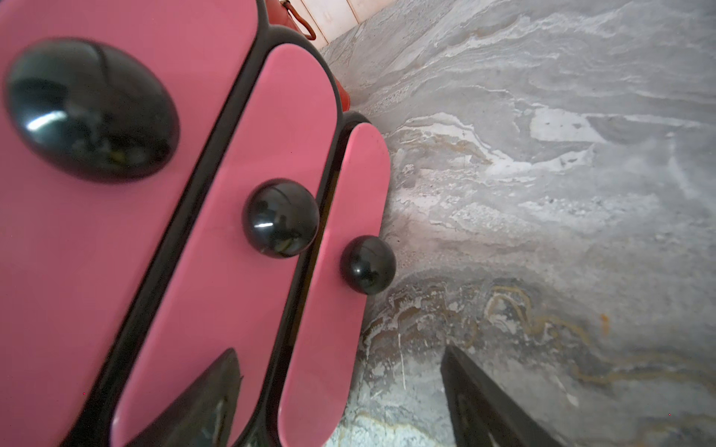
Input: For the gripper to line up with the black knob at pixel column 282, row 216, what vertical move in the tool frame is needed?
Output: Up 47 millimetres.
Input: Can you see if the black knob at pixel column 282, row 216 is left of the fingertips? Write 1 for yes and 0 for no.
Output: 1
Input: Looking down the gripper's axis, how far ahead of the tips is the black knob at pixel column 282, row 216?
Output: Approx. 22 millimetres.
